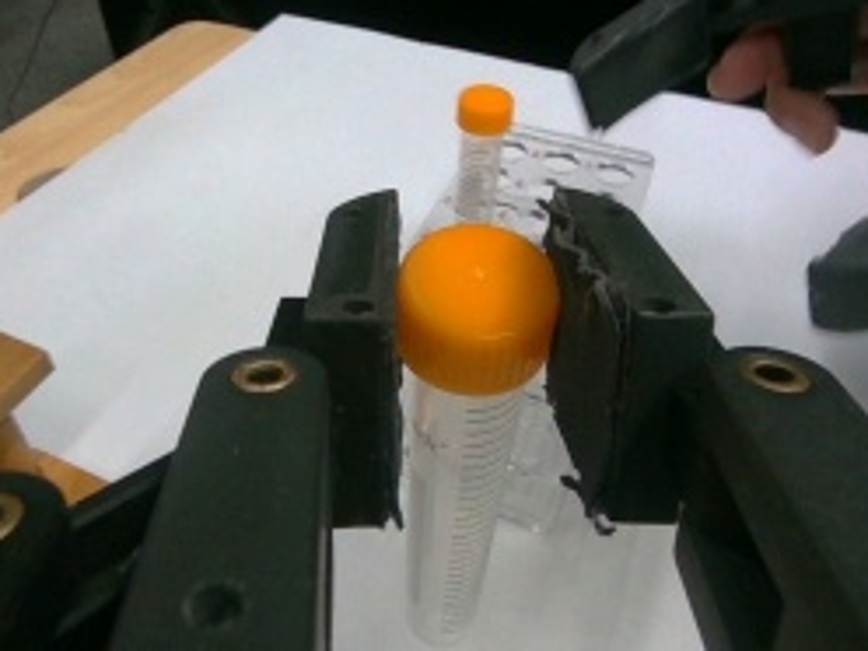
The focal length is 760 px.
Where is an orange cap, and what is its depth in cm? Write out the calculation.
Pixel: (477, 281)
Endpoints: (479, 225), (479, 393)
Size in the image = 393 − 225 = 168 px
True size ≈ 1.9 cm
Depth = focal length × true size ÷ size in the image = 760 × 1.9 ÷ 168 = 8.6 cm
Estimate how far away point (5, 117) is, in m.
1.708
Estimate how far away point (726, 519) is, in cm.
6.5
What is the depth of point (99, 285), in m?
0.379
